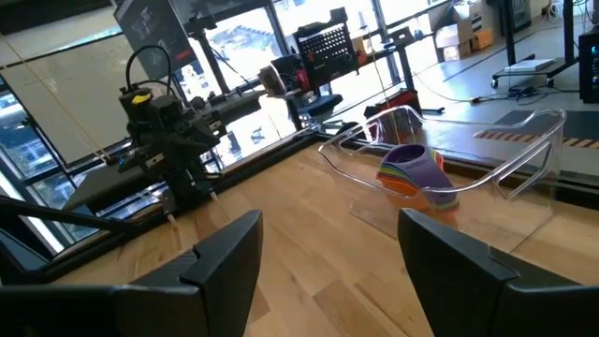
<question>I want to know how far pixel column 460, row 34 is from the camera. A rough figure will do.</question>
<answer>14 ft</answer>
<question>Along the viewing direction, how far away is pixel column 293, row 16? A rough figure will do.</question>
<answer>12 ft</answer>
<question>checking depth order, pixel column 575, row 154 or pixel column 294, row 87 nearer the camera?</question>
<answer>pixel column 575, row 154</answer>
